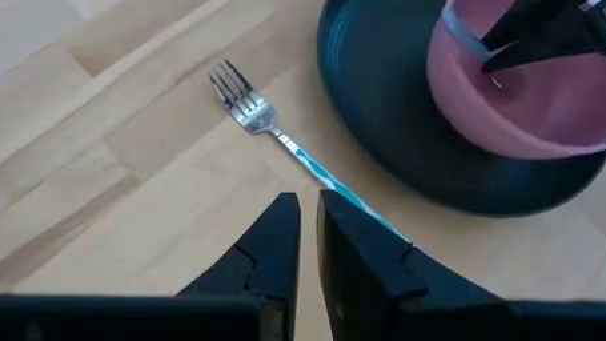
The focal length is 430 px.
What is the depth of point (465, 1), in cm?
32.1
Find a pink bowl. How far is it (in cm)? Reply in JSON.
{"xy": [532, 73], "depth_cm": 34.8}
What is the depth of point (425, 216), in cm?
33.1
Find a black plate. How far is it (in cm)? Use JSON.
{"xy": [386, 40], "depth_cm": 37.4}
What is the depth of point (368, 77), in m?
0.36
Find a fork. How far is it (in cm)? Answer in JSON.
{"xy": [293, 148], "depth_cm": 33.5}
